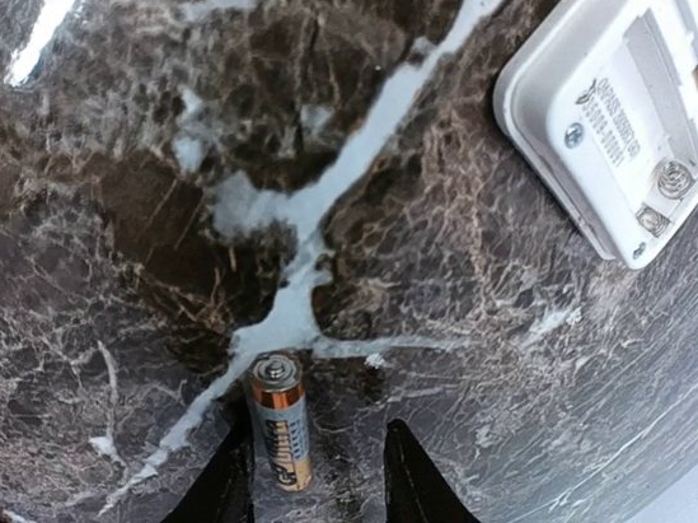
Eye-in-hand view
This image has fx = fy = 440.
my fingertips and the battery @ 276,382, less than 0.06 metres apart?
yes
